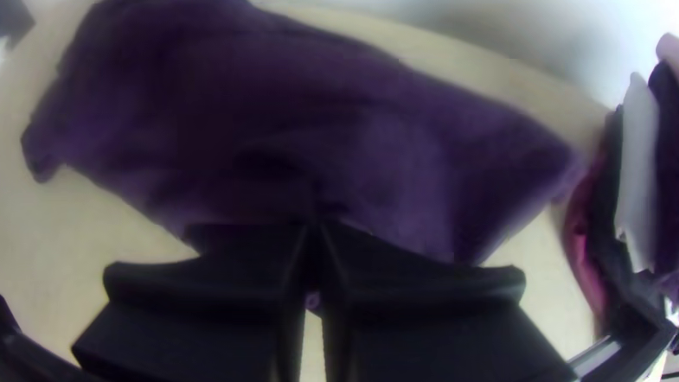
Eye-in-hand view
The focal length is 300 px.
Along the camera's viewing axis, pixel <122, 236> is 177 mm out.
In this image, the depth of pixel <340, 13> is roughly 287 mm.
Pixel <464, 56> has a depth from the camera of 266 mm.
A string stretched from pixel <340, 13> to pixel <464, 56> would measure 144 mm.
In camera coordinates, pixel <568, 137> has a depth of 232 mm.
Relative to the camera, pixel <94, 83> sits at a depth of 165 mm.
